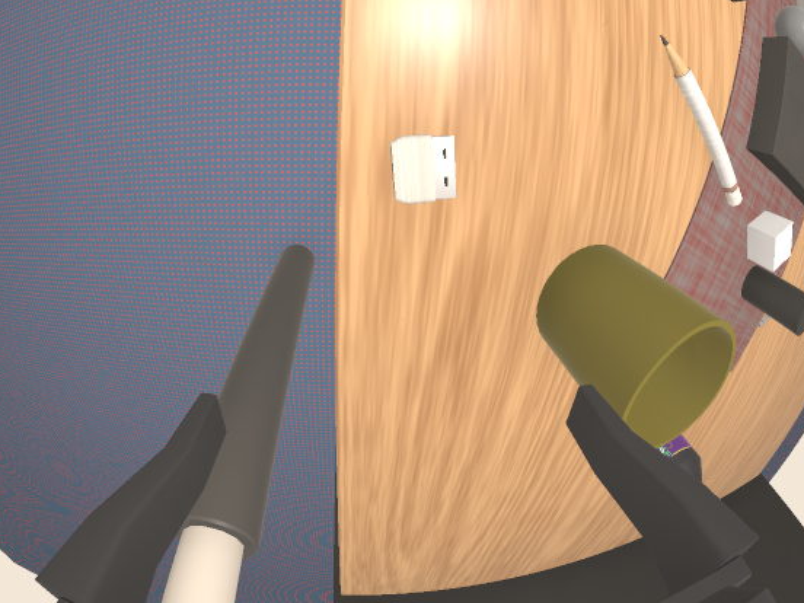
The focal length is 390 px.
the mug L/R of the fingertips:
right
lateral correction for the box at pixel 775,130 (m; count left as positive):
-0.288
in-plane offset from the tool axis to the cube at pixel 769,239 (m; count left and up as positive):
-0.309, 0.019
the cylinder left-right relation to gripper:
right
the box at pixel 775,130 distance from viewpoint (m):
0.157
